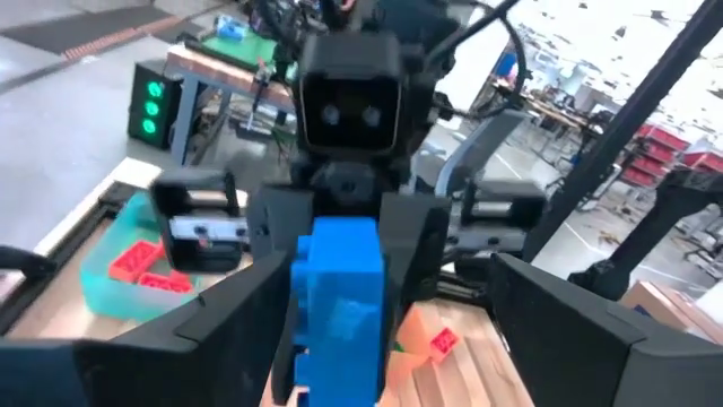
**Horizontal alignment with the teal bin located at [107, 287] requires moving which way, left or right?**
left

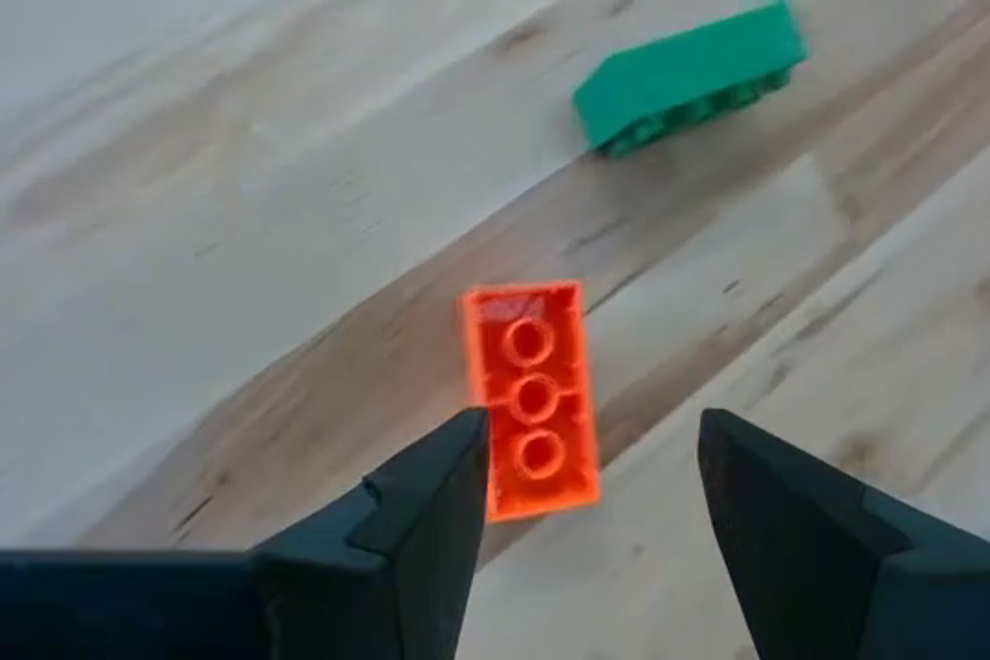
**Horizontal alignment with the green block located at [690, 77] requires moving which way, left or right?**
right

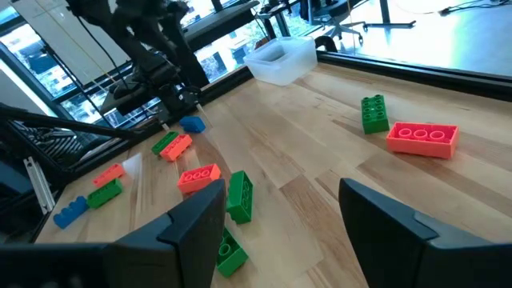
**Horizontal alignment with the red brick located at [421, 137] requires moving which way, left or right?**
right

